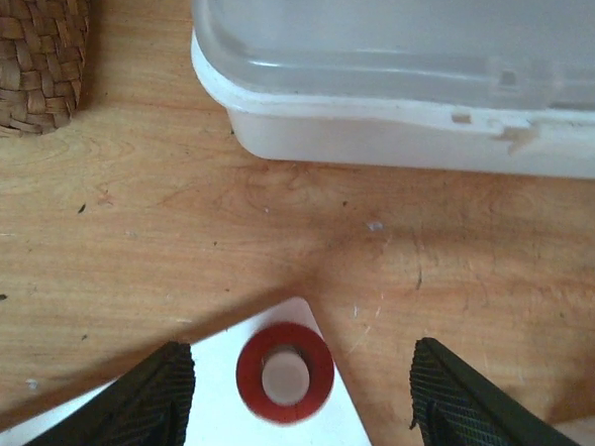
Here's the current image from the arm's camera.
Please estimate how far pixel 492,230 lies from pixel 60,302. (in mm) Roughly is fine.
214 millimeters.
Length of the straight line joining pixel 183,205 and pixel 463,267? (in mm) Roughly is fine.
143 millimeters.
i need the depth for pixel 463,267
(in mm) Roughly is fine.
196 millimeters.
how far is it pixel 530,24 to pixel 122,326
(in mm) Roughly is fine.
191 millimeters.
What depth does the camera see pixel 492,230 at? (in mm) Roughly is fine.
202 millimeters.
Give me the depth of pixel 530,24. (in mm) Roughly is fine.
106 millimeters.
